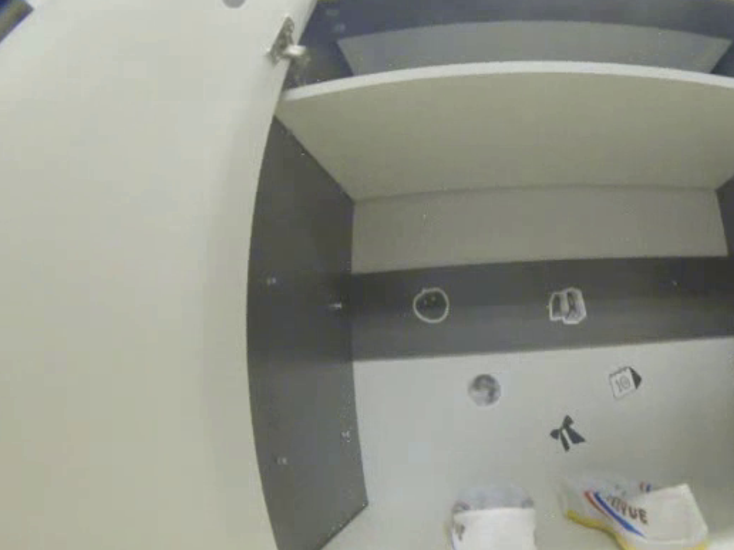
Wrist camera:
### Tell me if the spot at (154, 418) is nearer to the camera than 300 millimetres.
yes

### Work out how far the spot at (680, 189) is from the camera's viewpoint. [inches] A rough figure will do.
20 inches

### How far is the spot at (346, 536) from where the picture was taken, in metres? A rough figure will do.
0.41 metres

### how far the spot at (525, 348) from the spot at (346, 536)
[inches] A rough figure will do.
13 inches

